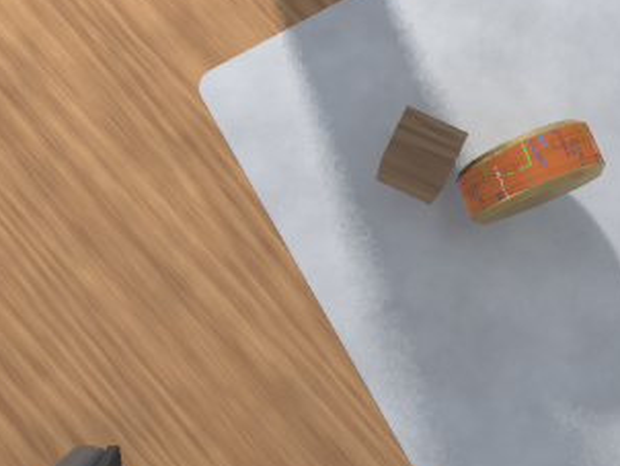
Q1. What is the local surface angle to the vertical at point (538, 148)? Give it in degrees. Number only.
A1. 82

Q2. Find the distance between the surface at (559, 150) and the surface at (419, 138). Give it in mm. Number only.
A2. 82

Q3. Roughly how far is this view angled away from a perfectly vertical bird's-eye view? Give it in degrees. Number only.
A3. 10

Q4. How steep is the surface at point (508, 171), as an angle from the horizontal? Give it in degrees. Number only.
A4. 35

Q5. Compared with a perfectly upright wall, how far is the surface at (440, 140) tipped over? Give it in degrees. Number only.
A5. 90

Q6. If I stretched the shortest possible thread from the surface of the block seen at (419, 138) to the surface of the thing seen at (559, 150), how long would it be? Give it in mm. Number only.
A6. 6

